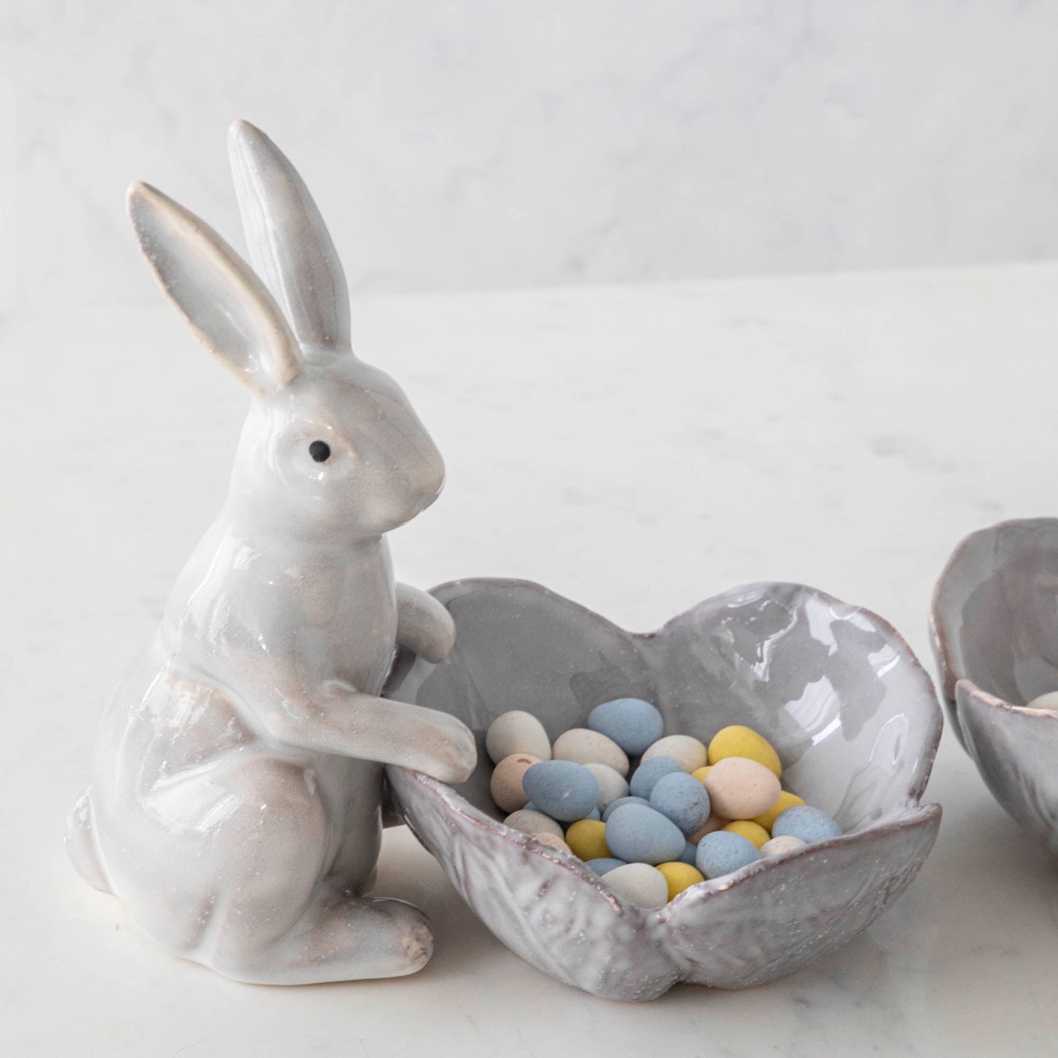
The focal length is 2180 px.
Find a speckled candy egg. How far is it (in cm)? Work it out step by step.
Pixel: (740, 787)
Edges: (704, 782), (780, 792)
Size in pixels = √((780 - 704)² + (792 - 782)²) = 77 px
Actual size ≈ 2.2 cm
Depth = focal length × actual size / size in pixels = 2180 × 2.2 / 77 = 62.3 cm
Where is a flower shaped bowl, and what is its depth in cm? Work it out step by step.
Pixel: (700, 690)
Edges: (387, 770), (924, 778)
Size in pixels = √((924 - 387)² + (778 - 770)²) = 537 px
Actual size ≈ 15.5 cm
Depth = focal length × actual size / size in pixels = 2180 × 15.5 / 537 = 62.9 cm
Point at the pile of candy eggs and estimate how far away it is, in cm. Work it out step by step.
Pixel: (647, 796)
Edges: (495, 768), (838, 831)
Size in pixels = √((838 - 495)² + (831 - 768)²) = 349 px
Actual size ≈ 10.0 cm
Depth = focal length × actual size / size in pixels = 2180 × 10.0 / 349 = 62.5 cm
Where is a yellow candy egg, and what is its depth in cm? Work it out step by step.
Pixel: (744, 747)
Edges: (713, 737), (781, 763)
Size in pixels = √((781 - 713)² + (763 - 737)²) = 73 px
Actual size ≈ 2.1 cm
Depth = focal length × actual size / size in pixels = 2180 × 2.1 / 73 = 62.7 cm
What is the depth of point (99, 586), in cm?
80.3
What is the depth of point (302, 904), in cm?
58.2
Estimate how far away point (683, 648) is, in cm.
67.7
